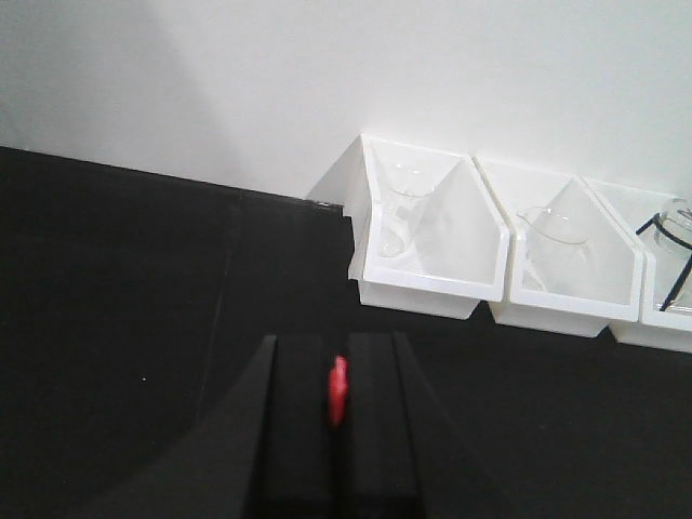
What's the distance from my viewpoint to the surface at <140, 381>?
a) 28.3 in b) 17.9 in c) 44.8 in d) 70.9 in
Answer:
b) 17.9 in
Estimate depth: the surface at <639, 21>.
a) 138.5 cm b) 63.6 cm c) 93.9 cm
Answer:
b) 63.6 cm
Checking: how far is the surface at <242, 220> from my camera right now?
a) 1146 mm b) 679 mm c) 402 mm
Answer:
b) 679 mm
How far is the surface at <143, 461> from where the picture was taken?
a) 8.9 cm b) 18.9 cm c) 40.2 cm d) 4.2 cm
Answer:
c) 40.2 cm
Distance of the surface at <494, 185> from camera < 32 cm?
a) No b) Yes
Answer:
a) No
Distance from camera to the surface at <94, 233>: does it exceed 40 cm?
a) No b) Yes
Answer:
b) Yes
